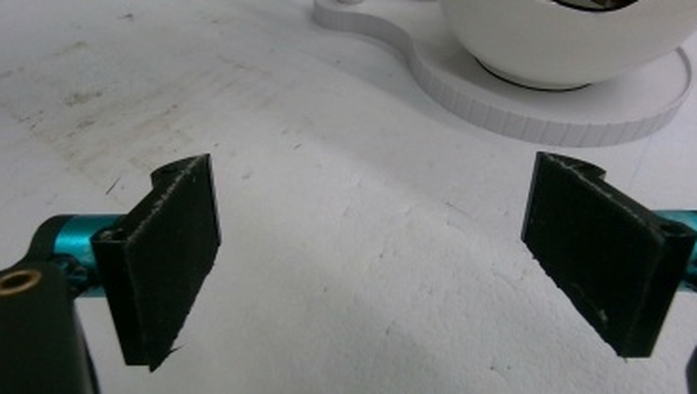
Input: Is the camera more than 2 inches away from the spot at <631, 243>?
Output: Yes.
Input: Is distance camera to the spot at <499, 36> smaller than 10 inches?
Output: Yes.
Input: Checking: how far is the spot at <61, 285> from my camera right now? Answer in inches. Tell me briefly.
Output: Roughly 2.5 inches.
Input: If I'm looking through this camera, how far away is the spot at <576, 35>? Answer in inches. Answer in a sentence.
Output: It's about 7.2 inches away.
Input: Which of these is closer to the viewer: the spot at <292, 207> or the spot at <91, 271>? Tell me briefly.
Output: Looks like the spot at <91, 271>.
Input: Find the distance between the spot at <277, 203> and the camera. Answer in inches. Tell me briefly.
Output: Depth: 7.6 inches.
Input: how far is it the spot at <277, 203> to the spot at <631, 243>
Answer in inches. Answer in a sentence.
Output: It's about 5.7 inches.
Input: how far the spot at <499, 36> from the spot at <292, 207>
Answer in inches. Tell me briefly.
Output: Estimated: 5.1 inches.
